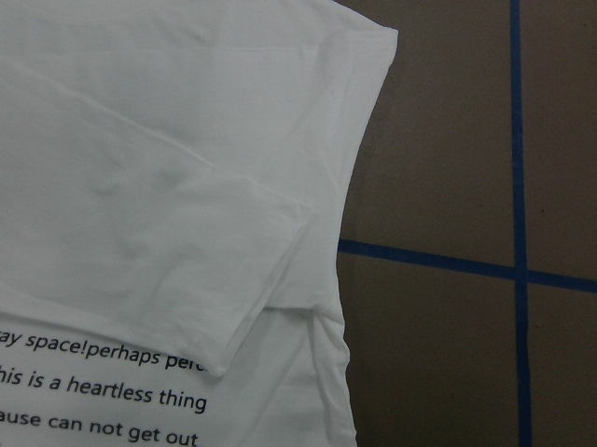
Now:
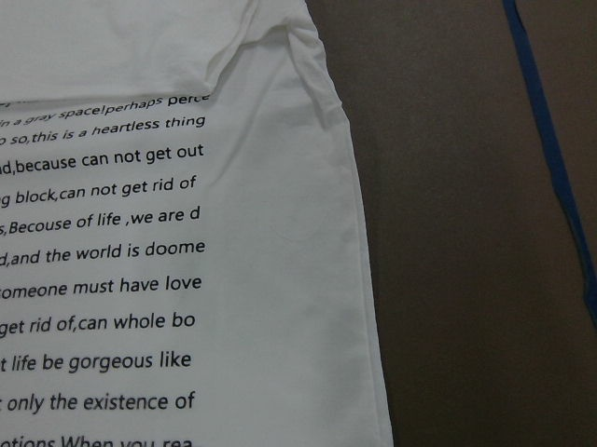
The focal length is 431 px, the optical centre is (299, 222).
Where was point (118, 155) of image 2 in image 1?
[95, 425]
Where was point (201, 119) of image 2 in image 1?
[202, 402]
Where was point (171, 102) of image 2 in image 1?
[169, 364]
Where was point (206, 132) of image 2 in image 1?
[205, 422]
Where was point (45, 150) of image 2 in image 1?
[2, 396]
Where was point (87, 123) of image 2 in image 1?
[62, 366]
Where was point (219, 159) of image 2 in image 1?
out of view
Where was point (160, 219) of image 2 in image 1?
out of view
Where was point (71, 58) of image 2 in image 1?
[57, 263]
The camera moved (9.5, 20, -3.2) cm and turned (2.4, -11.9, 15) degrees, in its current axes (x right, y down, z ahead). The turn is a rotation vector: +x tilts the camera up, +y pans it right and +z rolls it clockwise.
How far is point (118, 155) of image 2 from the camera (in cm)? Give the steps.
Same point in image 1: (95, 425)
Lens distortion: small
With the camera's turn undone = (95, 425) rotated by (-2.4, 11.9, -15) degrees = (250, 468)
Disparity in y = 468 - 155 = 313 px
Pixels from centre = 468 - 222 = 246 px
Depth = (focal length * move down - pixels from centre * move ahead) / disparity = (431 * 20 - 246 * (-3.2)) / 313 = (8620 - (-787.2)) / 313 = 9407.2 / 313 = 30.1 cm
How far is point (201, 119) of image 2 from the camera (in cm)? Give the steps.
Same point in image 1: (202, 402)
Lens distortion: small
With the camera's turn undone = (202, 402) rotated by (-2.4, 11.9, -15) degrees = (343, 428)
Disparity in y = 428 - 119 = 309 px
Pixels from centre = 428 - 222 = 206 px
Depth = (focal length * move down - pixels from centre * move ahead) / disparity = (431 * 20 - 206 * (-3.2)) / 309 = (8620 - (-659.2)) / 309 = 9279.2 / 309 = 30.0 cm
